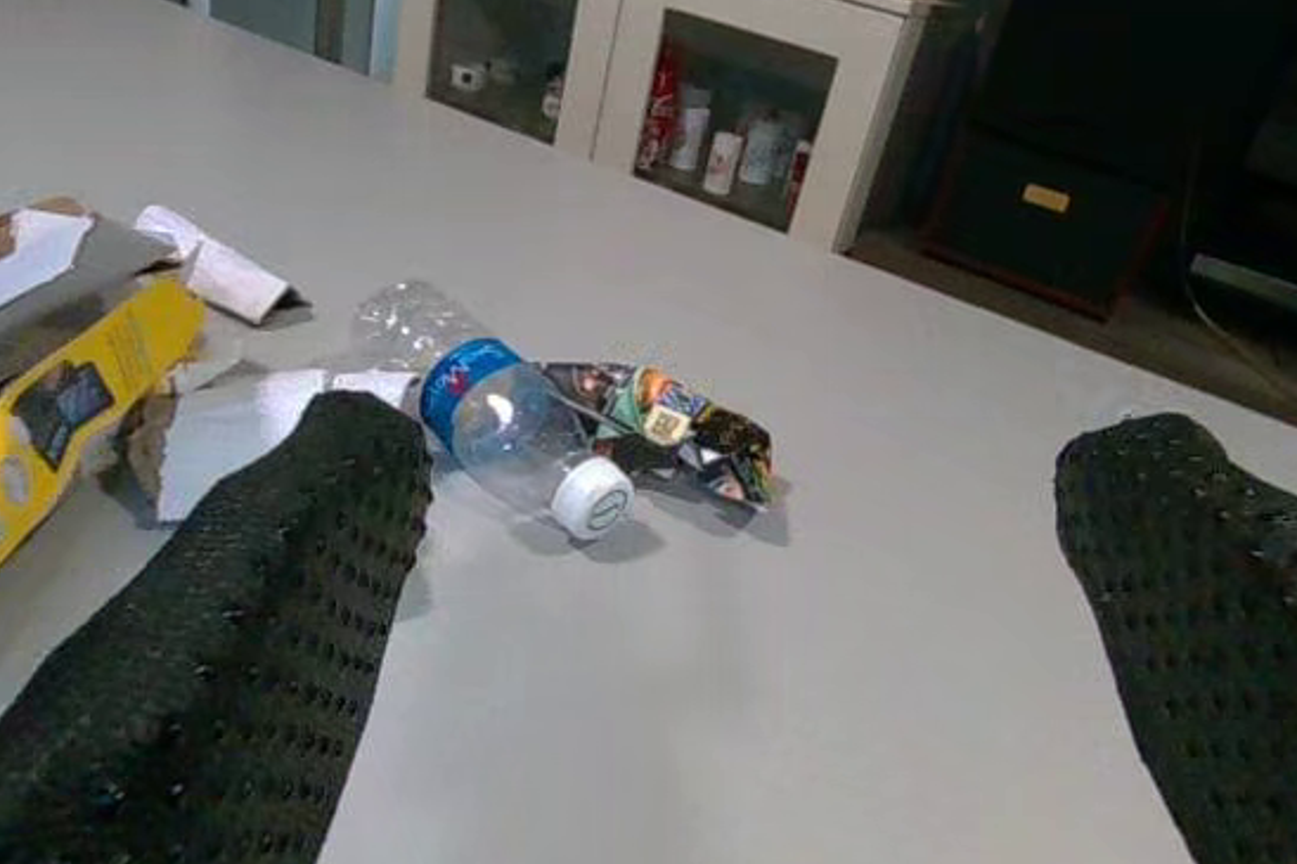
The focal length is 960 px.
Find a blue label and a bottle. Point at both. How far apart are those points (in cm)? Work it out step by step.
Blue label: at (474, 360), depth ≈ 37.5 cm
Bottle: at (491, 408), depth ≈ 36.4 cm
Gap in the image plane ≈ 2.0 cm
Depth gap = 37.5 - 36.4 = 1.1 cm
Distance = √(gap in the image plane² + depth gap²) = √(2.0² + 1.1²) = 2.3 cm
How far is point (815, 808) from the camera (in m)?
0.28
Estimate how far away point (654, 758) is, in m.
0.28
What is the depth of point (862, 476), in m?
0.45
